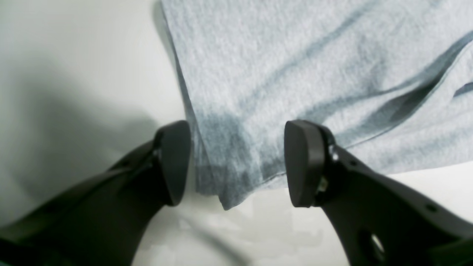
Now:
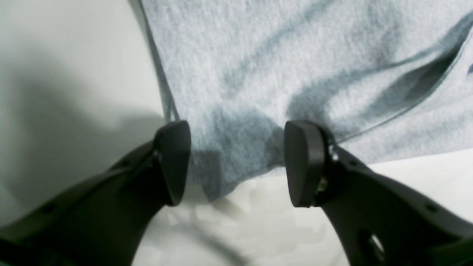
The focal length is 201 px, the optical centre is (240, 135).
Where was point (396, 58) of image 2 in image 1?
[383, 87]
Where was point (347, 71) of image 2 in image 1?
[343, 97]
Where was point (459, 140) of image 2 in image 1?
[450, 156]
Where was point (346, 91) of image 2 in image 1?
[341, 113]
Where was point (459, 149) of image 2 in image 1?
[451, 164]
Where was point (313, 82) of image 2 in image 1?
[314, 107]
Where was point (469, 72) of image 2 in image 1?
[456, 94]
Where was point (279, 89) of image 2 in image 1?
[286, 112]
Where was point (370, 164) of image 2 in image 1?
hidden
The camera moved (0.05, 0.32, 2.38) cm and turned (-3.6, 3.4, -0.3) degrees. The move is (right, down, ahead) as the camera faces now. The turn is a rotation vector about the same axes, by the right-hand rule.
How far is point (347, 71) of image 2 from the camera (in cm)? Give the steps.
In image 1: (343, 97)
Lens distortion: small
With the camera's turn undone = (343, 97) rotated by (3.6, -3.4, 0.3) degrees = (330, 86)
Shift in x = 330 - 347 = -17 px
Pixels from centre = 330 - 240 = 90 px
Depth = (focal length · move right - pixels from centre · move ahead) / shift = (201 · 0.05 - 90 · 2.38) / (-17) = (10.05 - 214.2) / (-17) = -204.15 / (-17) = 12.0 cm
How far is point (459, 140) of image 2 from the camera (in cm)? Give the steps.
In image 1: (450, 156)
Lens distortion: too large to triangulate
Estimated depth ≈ 12.7 cm
